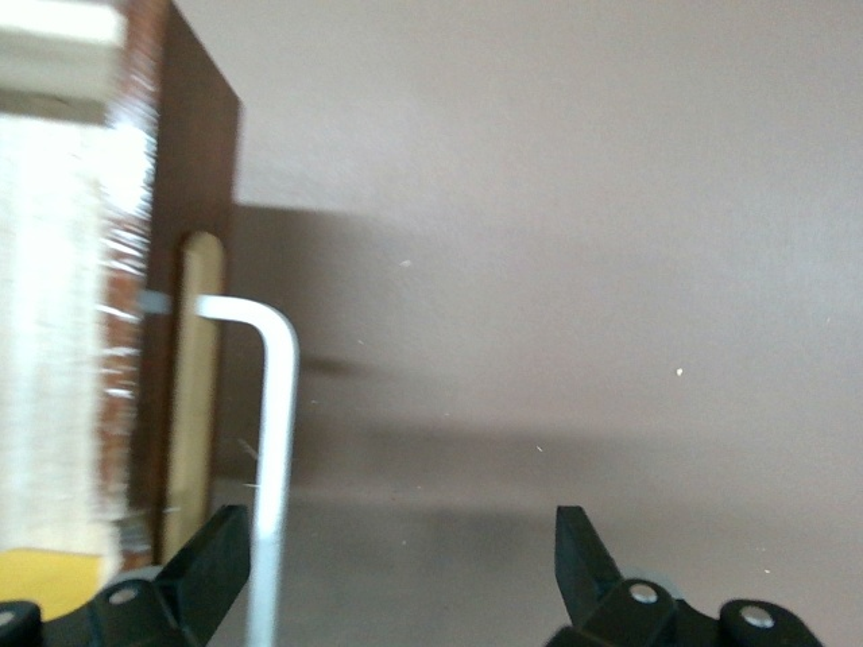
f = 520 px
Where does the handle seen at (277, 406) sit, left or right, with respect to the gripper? Left, as far as I can tell.
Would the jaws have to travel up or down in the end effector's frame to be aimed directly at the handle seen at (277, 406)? Shift up.
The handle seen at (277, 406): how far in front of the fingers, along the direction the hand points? Around 0.6 inches forward.
